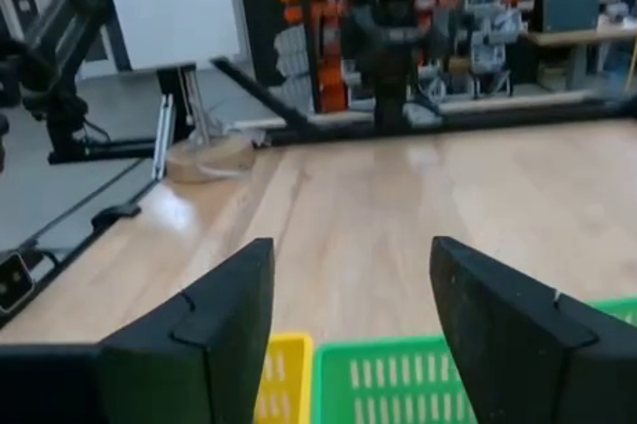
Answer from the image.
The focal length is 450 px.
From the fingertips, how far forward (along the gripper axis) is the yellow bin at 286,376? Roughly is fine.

Estimated 104 millimetres.

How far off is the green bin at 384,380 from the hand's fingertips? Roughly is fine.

roughly 162 millimetres

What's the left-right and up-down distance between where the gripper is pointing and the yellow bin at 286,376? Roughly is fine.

Move 23 millimetres to the left and 141 millimetres down to align with the yellow bin at 286,376.

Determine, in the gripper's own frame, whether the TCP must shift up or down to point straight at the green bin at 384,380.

For pointing at the green bin at 384,380, the required vertical shift in the gripper's frame is down.

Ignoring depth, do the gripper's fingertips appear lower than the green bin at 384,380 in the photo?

No.

